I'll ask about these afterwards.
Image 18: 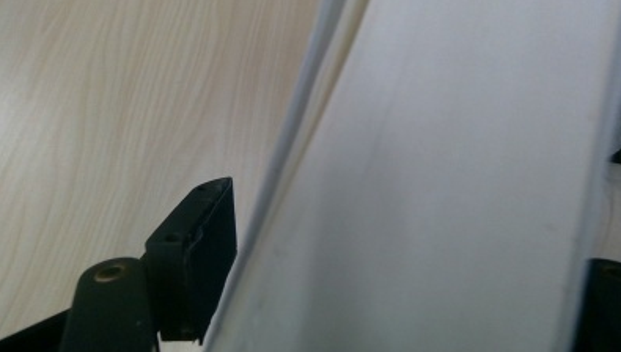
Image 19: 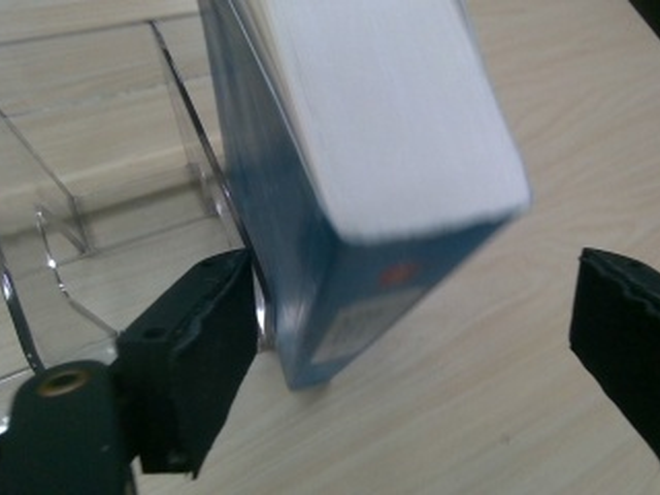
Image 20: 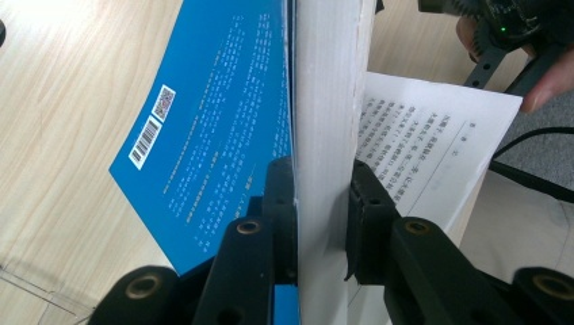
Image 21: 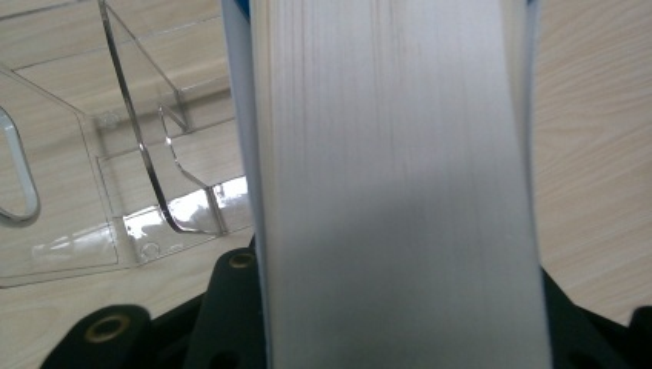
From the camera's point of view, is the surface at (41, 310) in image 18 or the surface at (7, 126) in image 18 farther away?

I'd go with the surface at (7, 126) in image 18.

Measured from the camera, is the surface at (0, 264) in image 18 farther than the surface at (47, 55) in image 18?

No.

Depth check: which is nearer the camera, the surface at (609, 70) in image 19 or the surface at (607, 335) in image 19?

The surface at (607, 335) in image 19, I think.

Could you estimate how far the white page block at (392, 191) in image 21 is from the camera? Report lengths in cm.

Around 6.1 cm.

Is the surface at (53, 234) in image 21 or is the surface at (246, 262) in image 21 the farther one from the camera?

It would be the surface at (53, 234) in image 21.

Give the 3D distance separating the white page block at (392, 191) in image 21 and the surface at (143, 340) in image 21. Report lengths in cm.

Best guess: 5.6 cm.

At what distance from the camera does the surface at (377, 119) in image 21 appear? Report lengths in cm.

I'd estimate 6.2 cm.

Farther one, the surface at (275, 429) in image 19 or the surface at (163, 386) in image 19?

The surface at (275, 429) in image 19.

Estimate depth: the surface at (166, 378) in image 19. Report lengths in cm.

About 6.6 cm from the camera.

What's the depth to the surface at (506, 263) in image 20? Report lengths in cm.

It's about 32.1 cm away.

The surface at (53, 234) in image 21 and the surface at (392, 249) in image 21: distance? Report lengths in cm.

~33.3 cm

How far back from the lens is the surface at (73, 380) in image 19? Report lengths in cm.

Close to 6.5 cm.

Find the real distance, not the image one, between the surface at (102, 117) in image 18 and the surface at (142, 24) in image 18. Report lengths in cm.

They're about 10.7 cm apart.

